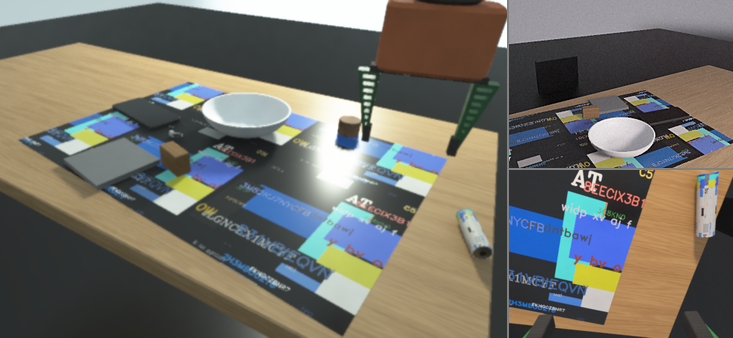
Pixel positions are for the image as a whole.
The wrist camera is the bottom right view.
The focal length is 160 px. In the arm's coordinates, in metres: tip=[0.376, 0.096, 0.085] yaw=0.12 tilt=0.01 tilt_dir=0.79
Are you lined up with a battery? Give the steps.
Battery: pixel (706, 203)
Going straight down, the gripper lands at: (616, 244)
Error right in the picture ~ 0.099 m
Error up in the picture ~ 0.053 m
Picture right, in the arm's axes = (cos(yaw), sin(yaw)) = (cos(0.12), sin(0.12)) = (0.993, 0.120)
Picture up, in the arm's axes = (-sin(yaw), cos(yaw)) = (-0.120, 0.993)
Move = error right * picture right + error up * picture up = 0.099 * (0.993, 0.120) + 0.053 * (-0.120, 0.993) = (0.092, 0.065) m
Target = tip + move = (0.376, 0.096) + (0.092, 0.065) = (0.468, 0.161) m
Length of the move = sqrt(0.092**2 + 0.065**2) = 0.113 m
Lined up (within 0.02 m)? 0.113 >= 0.02, so no
